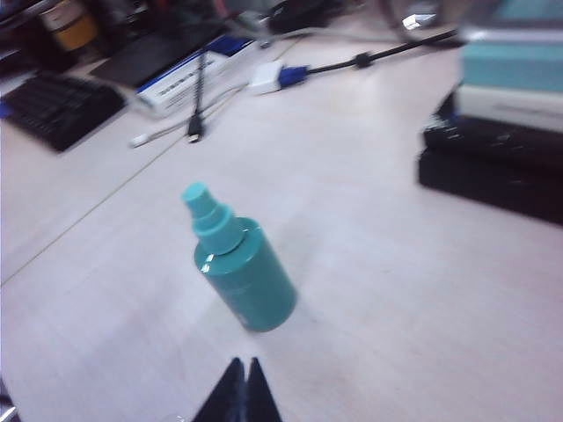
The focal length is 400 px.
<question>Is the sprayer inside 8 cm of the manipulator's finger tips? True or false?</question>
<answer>False</answer>
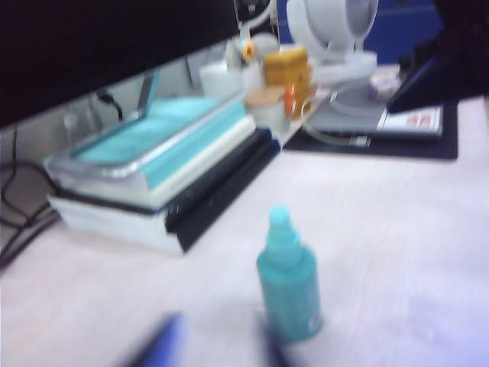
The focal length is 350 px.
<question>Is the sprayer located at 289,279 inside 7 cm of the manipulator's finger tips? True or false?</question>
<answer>False</answer>
